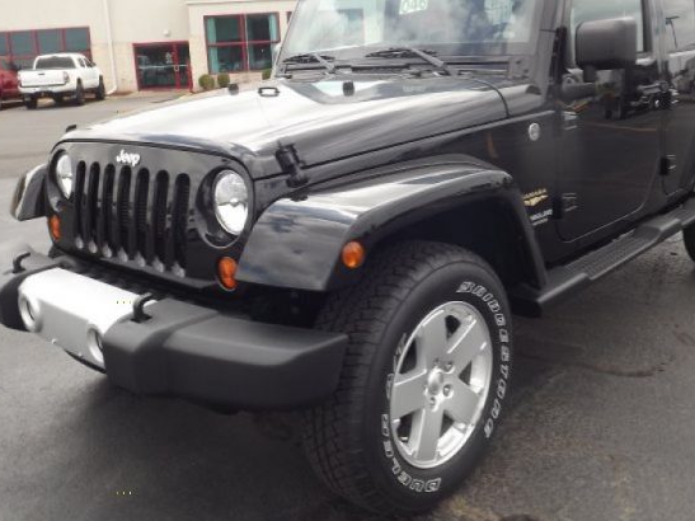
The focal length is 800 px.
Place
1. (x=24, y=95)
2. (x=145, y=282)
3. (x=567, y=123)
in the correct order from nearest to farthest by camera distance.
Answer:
(x=145, y=282) < (x=567, y=123) < (x=24, y=95)

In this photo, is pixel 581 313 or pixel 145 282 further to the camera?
pixel 581 313

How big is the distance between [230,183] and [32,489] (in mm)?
1440

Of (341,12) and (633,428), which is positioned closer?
(633,428)

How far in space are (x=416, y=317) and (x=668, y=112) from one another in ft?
8.23

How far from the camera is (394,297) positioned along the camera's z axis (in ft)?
8.23

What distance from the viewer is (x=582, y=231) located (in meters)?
3.70

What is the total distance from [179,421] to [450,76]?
73.7 inches

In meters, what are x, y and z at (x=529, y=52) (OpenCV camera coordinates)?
(0.76, -0.87, 3.32)

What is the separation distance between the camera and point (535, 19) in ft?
11.0

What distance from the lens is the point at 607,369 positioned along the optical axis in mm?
3829

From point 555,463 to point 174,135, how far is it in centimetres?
183

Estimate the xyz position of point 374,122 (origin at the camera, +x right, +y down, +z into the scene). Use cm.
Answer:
(9, -48, 278)

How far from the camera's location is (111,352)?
2.42 metres

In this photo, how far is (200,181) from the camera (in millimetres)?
2610

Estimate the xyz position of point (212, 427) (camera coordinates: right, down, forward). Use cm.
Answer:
(-57, 71, 345)

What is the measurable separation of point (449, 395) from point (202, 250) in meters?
0.99

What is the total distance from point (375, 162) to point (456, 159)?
13.7 inches

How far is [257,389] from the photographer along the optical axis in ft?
7.45

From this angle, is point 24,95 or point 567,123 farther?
point 24,95

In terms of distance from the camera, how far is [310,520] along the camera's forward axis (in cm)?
274

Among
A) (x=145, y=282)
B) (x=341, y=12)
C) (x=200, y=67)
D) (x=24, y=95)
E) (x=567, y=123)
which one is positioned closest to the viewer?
(x=145, y=282)

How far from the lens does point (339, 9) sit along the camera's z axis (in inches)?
161
